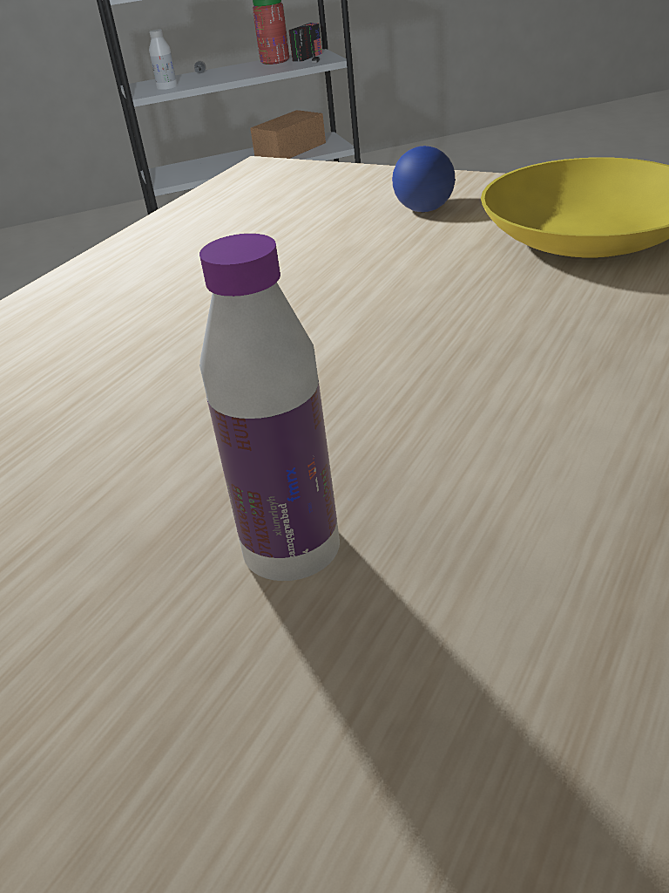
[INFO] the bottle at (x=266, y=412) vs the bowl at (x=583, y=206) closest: The bottle.
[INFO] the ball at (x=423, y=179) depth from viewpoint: 71.9 cm.
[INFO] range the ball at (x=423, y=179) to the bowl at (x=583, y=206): 13.9 cm.
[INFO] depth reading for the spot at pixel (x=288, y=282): 66.5 cm.
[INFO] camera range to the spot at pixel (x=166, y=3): 310.0 cm.
